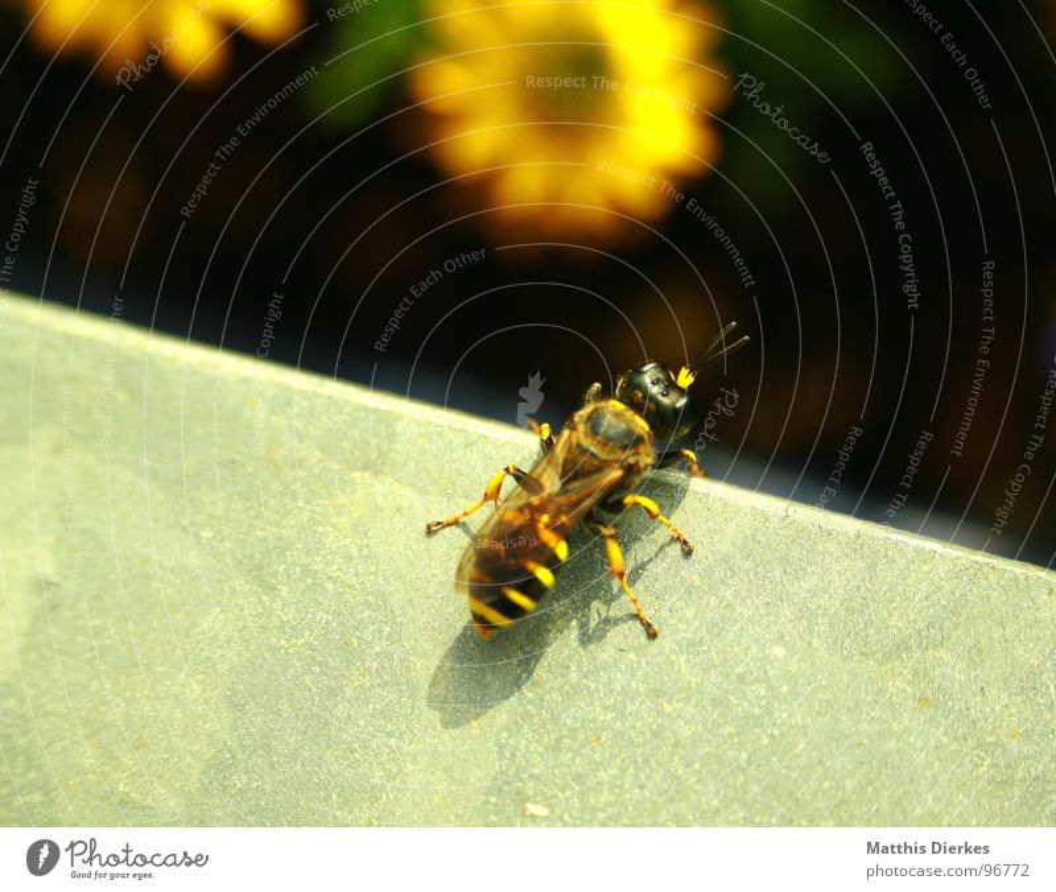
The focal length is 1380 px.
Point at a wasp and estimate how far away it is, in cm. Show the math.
Location: (581, 488)
Edge pixels: (470, 612), (734, 322)
Apparent size = sqrt((734 - 470)^2 + (612 - 322)^2) = 392 px
Physical size ≈ 1.3 cm
Depth = focal length * physical size / apparent size = 1380 * 1.3 / 392 = 4.6 cm
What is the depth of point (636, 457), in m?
0.046
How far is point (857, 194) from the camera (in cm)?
4.9
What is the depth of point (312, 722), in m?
0.046
